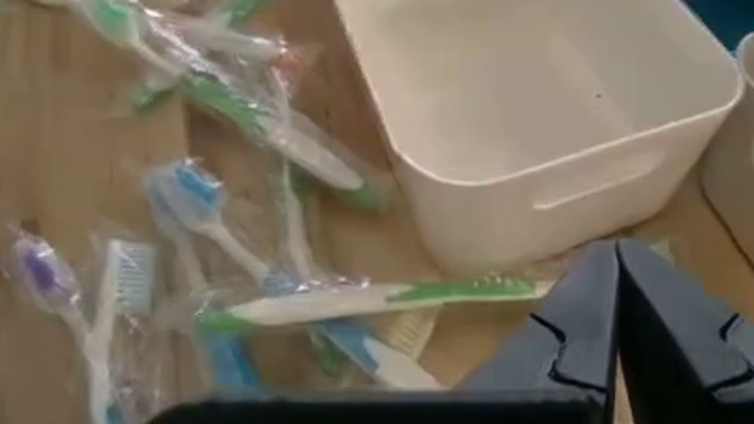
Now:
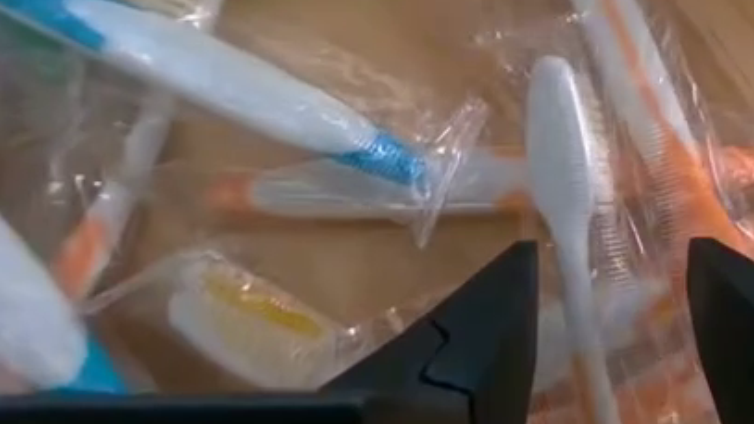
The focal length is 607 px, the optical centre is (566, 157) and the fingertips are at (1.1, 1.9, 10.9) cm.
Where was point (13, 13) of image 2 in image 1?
[340, 345]
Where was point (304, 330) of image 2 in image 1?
out of view
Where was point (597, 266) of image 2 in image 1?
out of view
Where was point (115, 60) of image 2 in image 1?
[376, 375]
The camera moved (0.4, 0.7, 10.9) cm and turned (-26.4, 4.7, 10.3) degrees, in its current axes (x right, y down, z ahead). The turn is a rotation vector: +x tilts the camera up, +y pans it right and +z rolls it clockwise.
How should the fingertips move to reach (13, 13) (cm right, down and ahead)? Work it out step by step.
In image 1: (340, 345)
Lens distortion: small
With the camera's turn undone = (340, 345) rotated by (26.4, -4.7, -10.3) degrees = (305, 103)
Shift in x = 305 - 13 = 292 px
Pixels from centre = 305 - 566 = -261 px
Depth = (focal length × move right - pixels from centre × move ahead) / shift = (607 × 0.4 - (-261) × 10.9) / 292 = (242.8 - (-2844.9)) / 292 = 3087.7 / 292 = 10.6 cm
Right of the camera = (x - centre x) × depth / focal length = (13 - 566) × 10.6 / 607 = -9.7 cm
Down from the camera = (y - centre y) × depth / focal length = (13 - 157) × 10.6 / 607 = -2.5 cm
Offset = (right, down, depth) - fingertips = (-9.7, -2.5, 10.6) - (1.1, 1.9, 10.9) = (-10.8, -4.4, -0.3) cm
Between the fingers? no
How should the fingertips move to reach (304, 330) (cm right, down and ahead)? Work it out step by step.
In image 1: out of view, so can't triangulate
Estimated depth ≈ 11.3 cm
Right of the camera = (x - centre x) × depth / focal length = (304 - 566) × 11.3 / 607 = -4.9 cm
Down from the camera = (y - centre y) × depth / focal length = (330 - 157) × 11.3 / 607 = 3.2 cm
Offset = (right, down, depth) - fingertips = (-4.9, 3.2, 11.3) - (1.1, 1.9, 10.9) = (-6.0, 1.3, 0.4) cm
Between the fingers? no
